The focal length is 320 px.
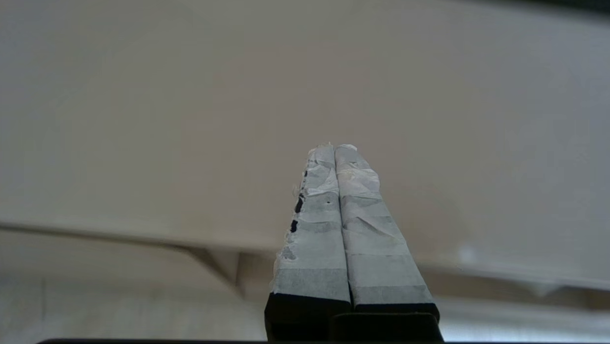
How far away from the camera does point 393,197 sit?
9.62 inches

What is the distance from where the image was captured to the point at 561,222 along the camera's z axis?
0.827 ft

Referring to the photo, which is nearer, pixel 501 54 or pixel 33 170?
pixel 33 170

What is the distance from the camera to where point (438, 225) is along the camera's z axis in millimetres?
239

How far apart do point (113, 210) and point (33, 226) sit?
48 millimetres

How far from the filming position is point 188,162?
9.24 inches

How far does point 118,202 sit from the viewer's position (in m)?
0.216

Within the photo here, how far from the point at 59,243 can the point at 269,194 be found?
0.145 metres

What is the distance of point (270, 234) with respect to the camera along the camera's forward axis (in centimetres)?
22.0

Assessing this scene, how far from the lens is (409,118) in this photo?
0.907ft

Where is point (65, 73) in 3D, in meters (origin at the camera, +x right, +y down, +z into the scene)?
(-0.188, -0.077, 0.251)

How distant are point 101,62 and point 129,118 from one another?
0.060 meters

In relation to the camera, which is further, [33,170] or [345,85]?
[345,85]

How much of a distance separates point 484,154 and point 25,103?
36.2 cm

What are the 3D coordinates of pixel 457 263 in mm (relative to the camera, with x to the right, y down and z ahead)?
(110, 66, 229)

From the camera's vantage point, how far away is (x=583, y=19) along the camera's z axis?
354mm

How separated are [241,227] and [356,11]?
0.794 ft

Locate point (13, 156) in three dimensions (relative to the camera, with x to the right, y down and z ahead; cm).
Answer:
(-20.0, -1.0, 22.0)

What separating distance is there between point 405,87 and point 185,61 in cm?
19.4

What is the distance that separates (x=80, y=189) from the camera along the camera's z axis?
21.6 cm

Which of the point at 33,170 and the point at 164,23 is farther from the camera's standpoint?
the point at 164,23
